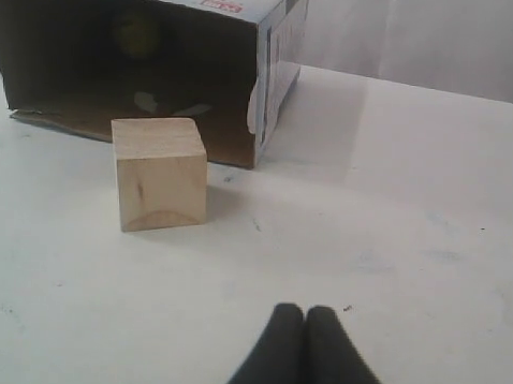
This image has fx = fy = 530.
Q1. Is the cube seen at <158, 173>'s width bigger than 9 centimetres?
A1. nope

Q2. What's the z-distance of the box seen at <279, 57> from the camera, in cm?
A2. It's roughly 49.7 centimetres from the lens.

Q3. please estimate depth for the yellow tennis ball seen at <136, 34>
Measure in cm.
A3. Looks like 61.0 centimetres.

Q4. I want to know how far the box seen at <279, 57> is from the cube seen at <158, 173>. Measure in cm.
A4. Straight line: 19.2 centimetres.

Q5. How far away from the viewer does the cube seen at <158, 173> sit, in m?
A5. The cube seen at <158, 173> sits about 0.365 metres away.

